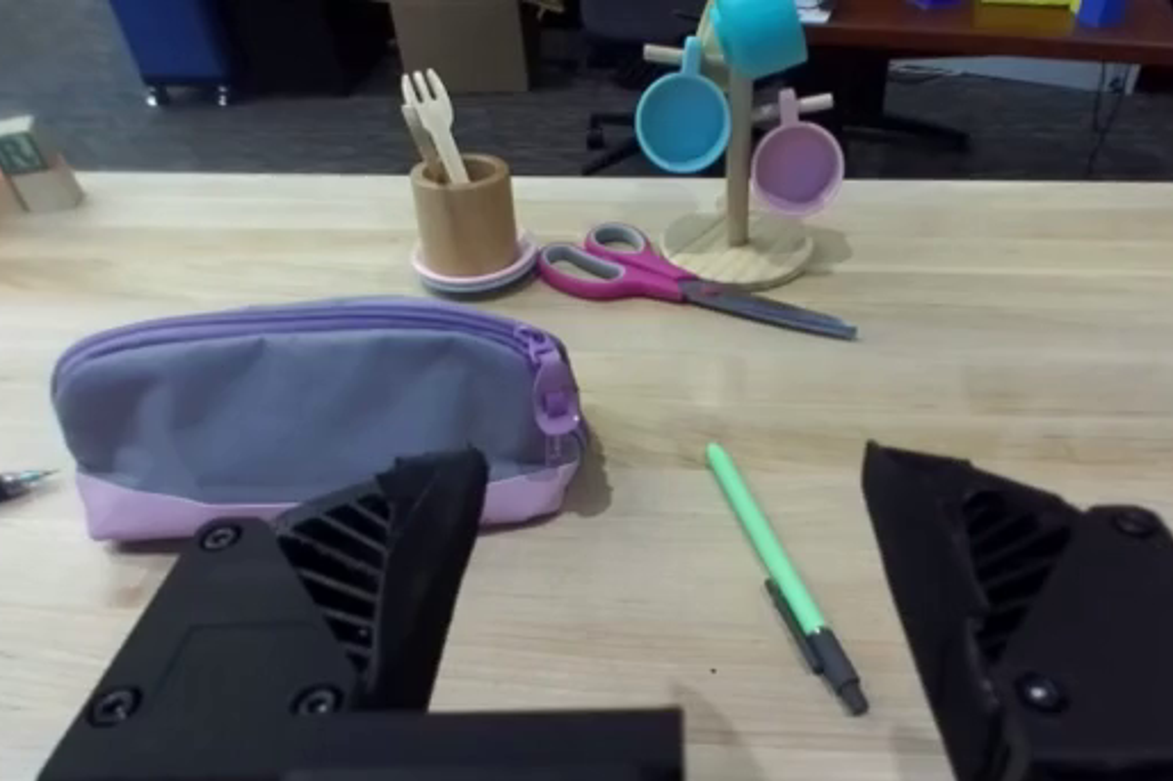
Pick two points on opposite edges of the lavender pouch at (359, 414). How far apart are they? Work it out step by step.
Real size ≈ 21.5 cm
Edges: (59, 429), (581, 404)
Size in pixels = √((581 - 59)² + (429 - 404)²) = 523 px
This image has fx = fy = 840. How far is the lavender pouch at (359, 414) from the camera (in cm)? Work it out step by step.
Distance = focal length · real size / size in pixels = 840 · 21.5 / 523 = 34.5 cm
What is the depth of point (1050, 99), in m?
2.988
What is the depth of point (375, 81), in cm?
329.0
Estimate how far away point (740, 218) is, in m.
0.536
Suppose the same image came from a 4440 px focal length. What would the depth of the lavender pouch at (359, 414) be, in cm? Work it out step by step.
Distance = focal length · real size / size in pixels = 4440 · 21.5 / 523 = 182.5 cm
